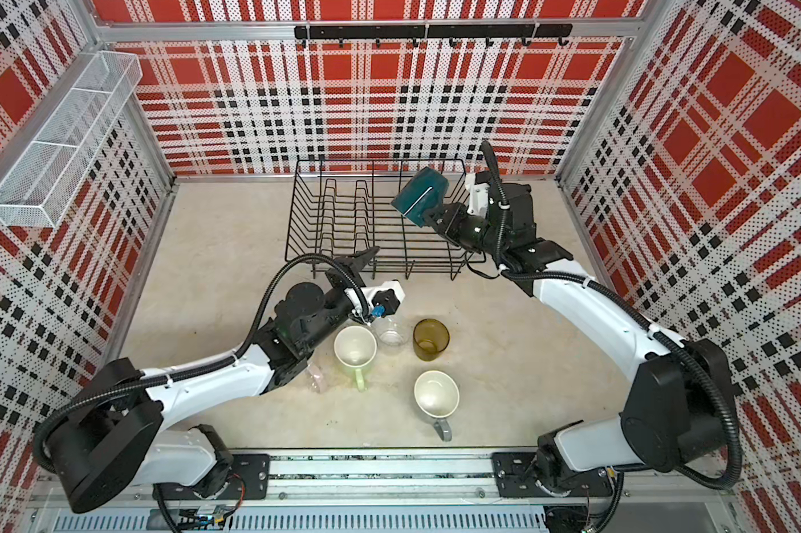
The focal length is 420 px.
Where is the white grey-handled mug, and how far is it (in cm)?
(436, 394), 85.1 cm
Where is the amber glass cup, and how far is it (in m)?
(431, 337), 0.901 m
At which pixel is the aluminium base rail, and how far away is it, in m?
(315, 495), 0.746 m
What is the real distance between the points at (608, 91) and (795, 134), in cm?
43.6
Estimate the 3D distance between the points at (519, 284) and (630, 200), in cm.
56.6
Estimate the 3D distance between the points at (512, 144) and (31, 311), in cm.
119.9
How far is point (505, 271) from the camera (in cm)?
61.7
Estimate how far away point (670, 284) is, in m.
0.869
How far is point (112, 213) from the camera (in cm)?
100.5
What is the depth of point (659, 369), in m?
0.426
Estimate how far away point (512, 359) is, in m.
0.892
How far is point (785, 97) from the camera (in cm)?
63.7
